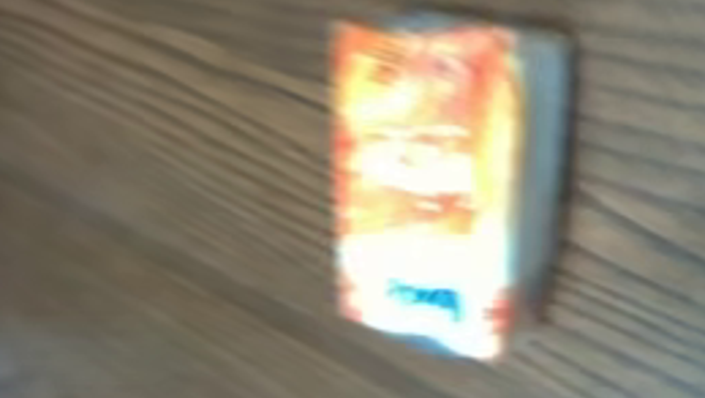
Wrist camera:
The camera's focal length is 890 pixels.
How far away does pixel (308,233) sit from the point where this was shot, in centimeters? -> 27.0 centimeters
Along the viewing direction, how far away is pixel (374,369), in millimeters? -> 265 millimeters
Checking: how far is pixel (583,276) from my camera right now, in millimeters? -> 212 millimeters
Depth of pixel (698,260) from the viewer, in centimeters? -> 19.2 centimeters
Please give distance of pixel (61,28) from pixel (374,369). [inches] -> 6.4 inches
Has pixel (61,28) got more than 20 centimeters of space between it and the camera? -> yes
